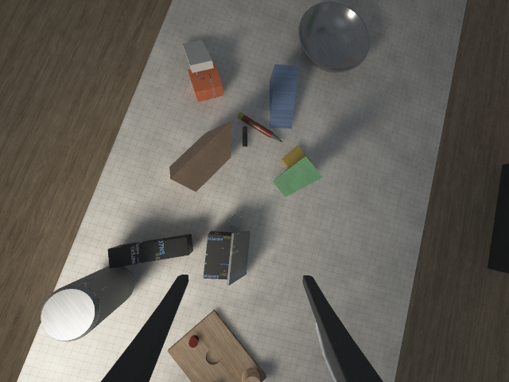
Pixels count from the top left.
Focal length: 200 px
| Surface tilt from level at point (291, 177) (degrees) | 70 |
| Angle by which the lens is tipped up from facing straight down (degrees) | 9 |
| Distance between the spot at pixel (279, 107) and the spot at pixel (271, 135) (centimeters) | 6.4 |
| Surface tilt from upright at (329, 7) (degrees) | 30 |
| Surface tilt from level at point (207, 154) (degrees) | 90 |
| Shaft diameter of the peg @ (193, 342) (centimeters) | 1.7 |
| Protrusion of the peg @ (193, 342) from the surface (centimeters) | 0.9 |
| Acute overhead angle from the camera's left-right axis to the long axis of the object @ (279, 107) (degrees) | 90 |
